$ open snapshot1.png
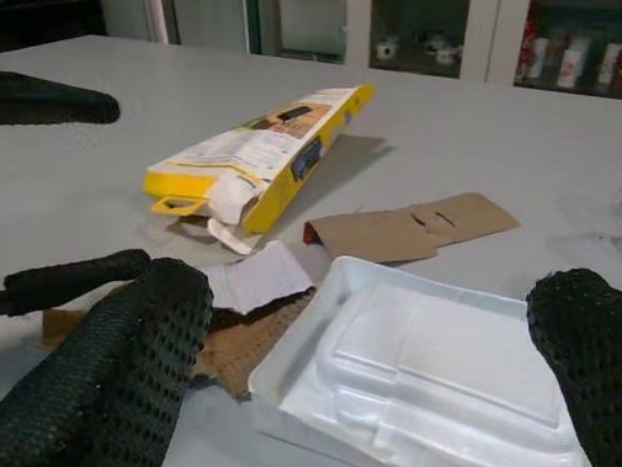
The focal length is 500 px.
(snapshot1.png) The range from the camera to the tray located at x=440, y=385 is 19.1 cm.
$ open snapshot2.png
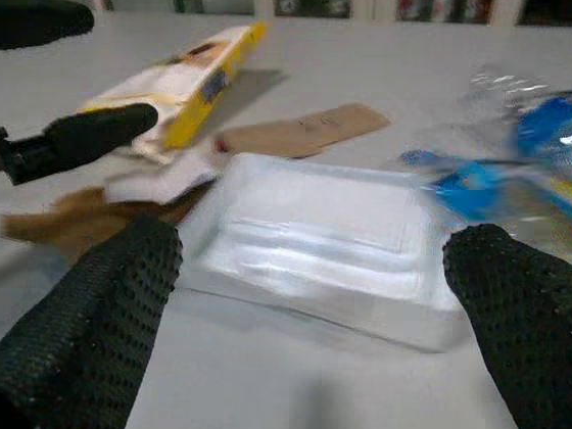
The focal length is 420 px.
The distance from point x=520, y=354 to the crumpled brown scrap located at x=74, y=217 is 25.9 cm.
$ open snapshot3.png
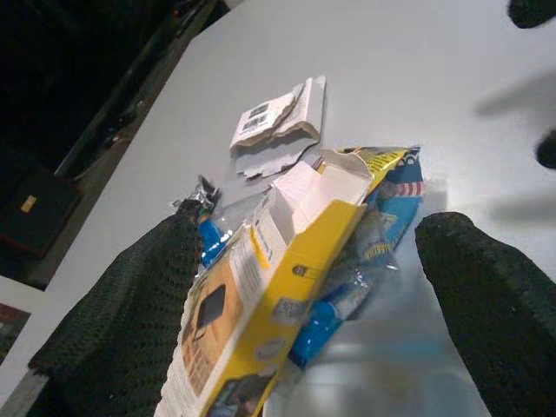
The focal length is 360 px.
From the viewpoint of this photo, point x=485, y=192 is 18.8 cm away.
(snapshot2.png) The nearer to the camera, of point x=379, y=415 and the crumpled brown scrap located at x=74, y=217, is point x=379, y=415.
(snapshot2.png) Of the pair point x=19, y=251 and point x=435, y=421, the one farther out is point x=19, y=251.
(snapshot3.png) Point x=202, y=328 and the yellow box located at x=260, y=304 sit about 4.5 cm from each other.
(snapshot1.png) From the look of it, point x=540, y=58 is 106.6 cm from the camera.
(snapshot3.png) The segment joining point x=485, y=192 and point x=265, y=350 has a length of 14.2 cm.
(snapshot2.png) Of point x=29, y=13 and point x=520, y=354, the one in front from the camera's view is point x=520, y=354.
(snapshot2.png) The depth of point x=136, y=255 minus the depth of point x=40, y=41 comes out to -14.1 cm.
